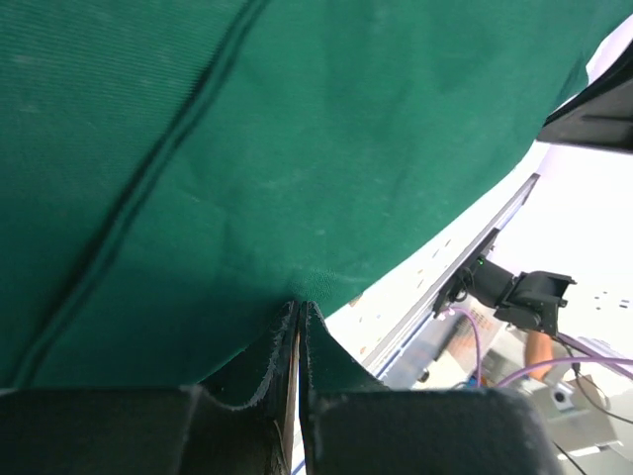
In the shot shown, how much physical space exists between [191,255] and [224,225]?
0.042 ft

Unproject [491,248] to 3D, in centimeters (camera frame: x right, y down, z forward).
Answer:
(29.3, 1.4, 66.8)

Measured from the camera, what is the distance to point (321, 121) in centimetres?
12.2

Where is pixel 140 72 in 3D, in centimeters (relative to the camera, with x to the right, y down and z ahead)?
(-3.7, -3.4, 7.8)

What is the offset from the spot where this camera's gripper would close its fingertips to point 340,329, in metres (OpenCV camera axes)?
(0.021, 0.039, 0.131)

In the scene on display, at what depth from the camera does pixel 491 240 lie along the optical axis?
2.112 feet

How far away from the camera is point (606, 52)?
0.577 metres

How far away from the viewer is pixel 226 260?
0.398ft

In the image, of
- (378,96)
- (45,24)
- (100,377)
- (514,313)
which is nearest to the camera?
(45,24)

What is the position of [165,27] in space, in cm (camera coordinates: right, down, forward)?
(-3.2, -4.3, 7.7)

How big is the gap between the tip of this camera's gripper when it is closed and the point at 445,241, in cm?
29.6

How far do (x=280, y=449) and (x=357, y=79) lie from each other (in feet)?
0.347

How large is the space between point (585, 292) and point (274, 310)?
531 mm

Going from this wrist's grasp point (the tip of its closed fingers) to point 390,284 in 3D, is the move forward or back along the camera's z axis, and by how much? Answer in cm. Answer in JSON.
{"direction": "forward", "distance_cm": 17.2}

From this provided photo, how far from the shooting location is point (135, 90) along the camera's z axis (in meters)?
0.079

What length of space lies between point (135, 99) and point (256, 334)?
99 millimetres

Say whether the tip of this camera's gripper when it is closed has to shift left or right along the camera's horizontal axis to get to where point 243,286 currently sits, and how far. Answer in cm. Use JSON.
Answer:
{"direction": "left", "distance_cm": 1.9}

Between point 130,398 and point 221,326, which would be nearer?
point 130,398

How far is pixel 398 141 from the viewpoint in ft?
0.514

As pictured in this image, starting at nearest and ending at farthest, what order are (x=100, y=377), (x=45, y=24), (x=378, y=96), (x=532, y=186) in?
1. (x=45, y=24)
2. (x=100, y=377)
3. (x=378, y=96)
4. (x=532, y=186)

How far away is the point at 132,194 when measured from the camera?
90 mm

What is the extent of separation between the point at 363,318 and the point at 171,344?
207 mm

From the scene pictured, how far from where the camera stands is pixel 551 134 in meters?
0.328

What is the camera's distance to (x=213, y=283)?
4.81 inches

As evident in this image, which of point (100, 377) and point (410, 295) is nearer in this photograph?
point (100, 377)

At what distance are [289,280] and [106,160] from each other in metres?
0.081

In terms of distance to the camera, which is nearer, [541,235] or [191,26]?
[191,26]
